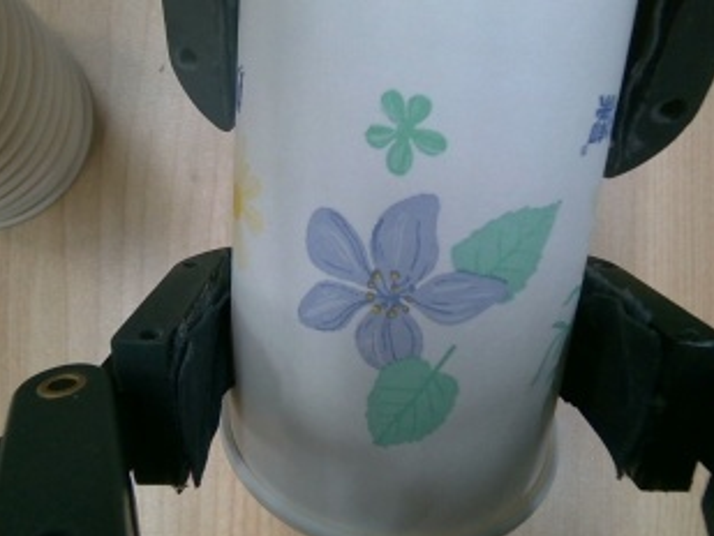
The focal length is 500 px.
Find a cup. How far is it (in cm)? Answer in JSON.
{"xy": [426, 114], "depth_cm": 5.2}
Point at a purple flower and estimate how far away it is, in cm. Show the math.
Pixel: (382, 285)
Edge pixels: (306, 324), (435, 238)
Size in pixels = √((435 − 306)² + (324 − 238)²) = 155 px
True size ≈ 1.8 cm
Depth = focal length × true size ÷ size in pixels = 500 × 1.8 ÷ 155 = 5.8 cm
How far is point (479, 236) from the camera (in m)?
0.056
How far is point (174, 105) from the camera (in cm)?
16.7
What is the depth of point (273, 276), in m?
0.063
